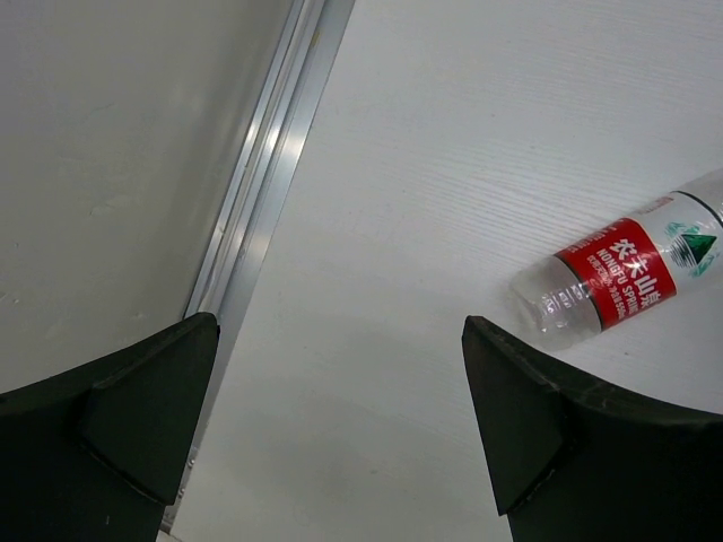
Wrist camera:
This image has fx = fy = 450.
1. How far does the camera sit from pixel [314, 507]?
37.3 cm
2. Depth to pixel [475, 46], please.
37.2 cm
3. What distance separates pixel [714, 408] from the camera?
31.4 cm
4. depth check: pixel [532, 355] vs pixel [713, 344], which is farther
pixel [713, 344]
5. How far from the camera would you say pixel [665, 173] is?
33.2 cm
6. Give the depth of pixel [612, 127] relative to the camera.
34.3 cm
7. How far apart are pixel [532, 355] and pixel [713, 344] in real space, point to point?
30.7 cm
